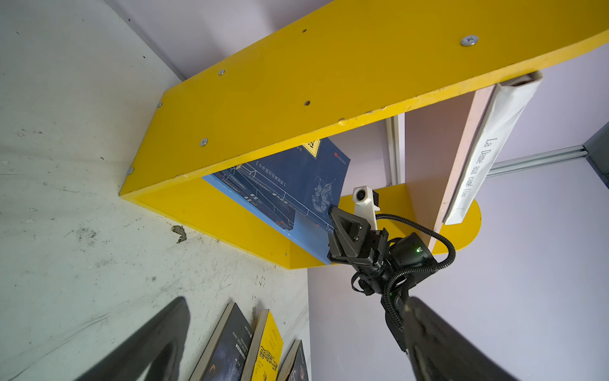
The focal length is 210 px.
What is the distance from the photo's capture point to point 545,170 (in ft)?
2.305

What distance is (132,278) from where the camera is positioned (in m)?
0.280

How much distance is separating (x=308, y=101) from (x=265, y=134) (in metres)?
0.052

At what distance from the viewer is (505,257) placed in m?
0.662

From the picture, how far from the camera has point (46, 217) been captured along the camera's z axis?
8.66 inches

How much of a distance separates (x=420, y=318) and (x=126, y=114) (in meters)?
0.408

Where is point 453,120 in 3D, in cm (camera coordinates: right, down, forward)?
(14.9, -6.0, 20.5)

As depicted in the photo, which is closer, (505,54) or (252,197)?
(505,54)

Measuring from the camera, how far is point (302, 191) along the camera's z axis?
303 millimetres

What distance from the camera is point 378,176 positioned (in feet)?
2.650

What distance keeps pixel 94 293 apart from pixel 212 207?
8.08 inches

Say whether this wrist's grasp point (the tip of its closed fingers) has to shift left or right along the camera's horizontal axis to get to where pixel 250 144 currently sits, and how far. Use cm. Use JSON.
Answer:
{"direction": "left", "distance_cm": 4.9}

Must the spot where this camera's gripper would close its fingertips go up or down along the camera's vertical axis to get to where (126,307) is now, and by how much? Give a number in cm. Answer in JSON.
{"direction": "down", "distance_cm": 9.0}

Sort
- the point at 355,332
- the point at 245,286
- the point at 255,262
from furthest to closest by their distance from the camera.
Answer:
the point at 355,332 → the point at 255,262 → the point at 245,286

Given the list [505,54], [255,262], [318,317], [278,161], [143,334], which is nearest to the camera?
[143,334]

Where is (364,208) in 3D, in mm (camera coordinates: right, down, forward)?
(125, 37, 411)

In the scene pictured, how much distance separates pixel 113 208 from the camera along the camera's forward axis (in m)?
0.276

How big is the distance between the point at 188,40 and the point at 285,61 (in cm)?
27.0

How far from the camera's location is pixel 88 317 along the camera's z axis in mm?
233

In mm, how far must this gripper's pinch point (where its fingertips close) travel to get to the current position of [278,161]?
201

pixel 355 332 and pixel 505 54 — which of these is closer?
pixel 505 54

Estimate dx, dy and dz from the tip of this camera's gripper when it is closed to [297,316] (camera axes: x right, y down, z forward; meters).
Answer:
(-0.005, 0.331, 0.587)

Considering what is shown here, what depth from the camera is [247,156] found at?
0.712ft

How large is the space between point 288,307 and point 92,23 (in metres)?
0.694

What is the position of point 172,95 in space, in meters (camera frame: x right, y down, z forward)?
(-0.213, -0.146, 0.361)

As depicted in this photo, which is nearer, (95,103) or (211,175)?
(211,175)

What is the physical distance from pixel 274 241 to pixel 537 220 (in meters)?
0.817
